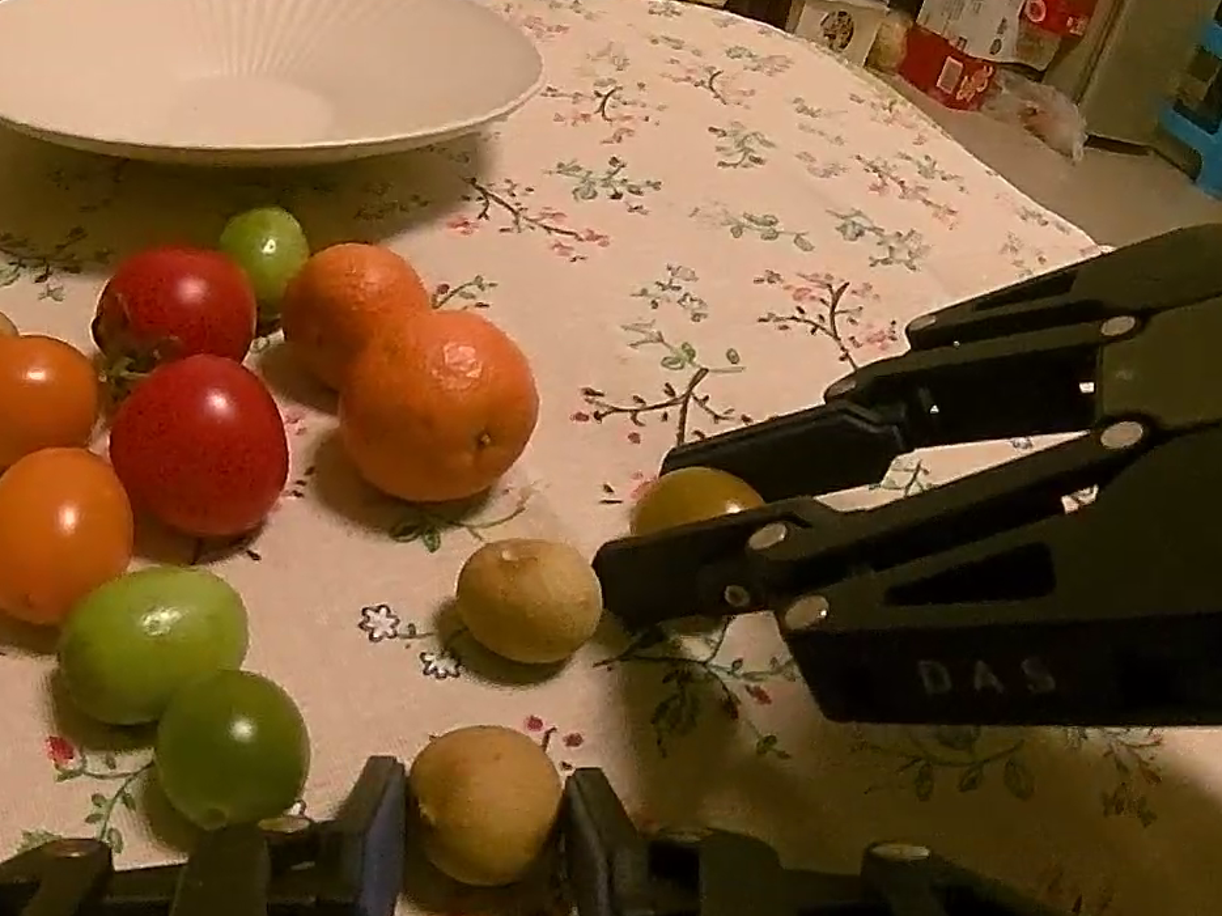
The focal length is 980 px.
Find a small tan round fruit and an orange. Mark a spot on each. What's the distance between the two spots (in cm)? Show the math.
Small tan round fruit: at (523, 596), depth ~ 18.2 cm
Orange: at (436, 407), depth ~ 19.6 cm
Difference across the image ~ 4.1 cm
Depth difference = 19.6 - 18.2 = 1.4 cm
Total distance = sqrt(difference across the image**2 + depth difference**2) = sqrt(4.1**2 + 1.4**2) = 4.3 cm
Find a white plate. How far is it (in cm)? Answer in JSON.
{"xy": [174, 59], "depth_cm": 33.6}
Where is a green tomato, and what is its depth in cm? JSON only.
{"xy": [233, 743], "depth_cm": 14.8}
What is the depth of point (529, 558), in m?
0.186
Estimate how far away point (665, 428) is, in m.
0.245
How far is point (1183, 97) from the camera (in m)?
1.944
